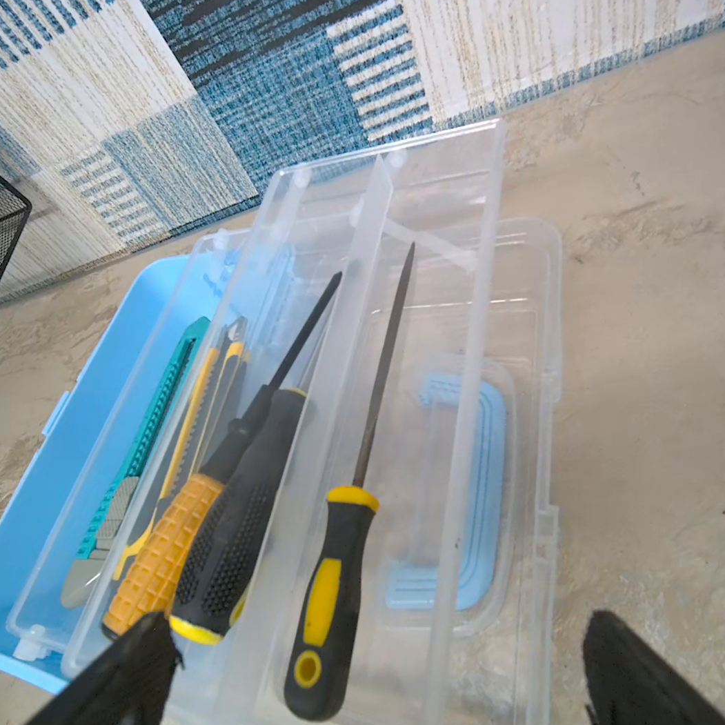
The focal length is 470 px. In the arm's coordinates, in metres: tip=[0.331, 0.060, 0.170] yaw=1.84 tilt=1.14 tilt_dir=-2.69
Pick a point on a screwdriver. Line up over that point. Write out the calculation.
Screwdriver: at (327, 624)
Where the gripper would land: (501, 703)
Error right in the picture: about -0.027 m
Error up in the picture: about 0.011 m
Picture right, in the arm's axes = (cos(yaw), sin(yaw)) = (cos(1.84), sin(1.84)) = (-0.266, 0.964)
Picture up, in the arm's axes = (-sin(yaw), cos(yaw)) = (-0.964, -0.266)
Move = error right * picture right + error up * picture up = -0.027 * (-0.266, 0.964) + 0.011 * (-0.964, -0.266) = (-0.003, -0.029) m
New position = tip + move = (0.331, 0.060) + (-0.003, -0.029) = (0.328, 0.031) m
Length of the move = sqrt((-0.003)^2 + (-0.029)^2) = 0.029 m
Lined up to begin with (within 0.02 m)? 0.029 >= 0.02, so no
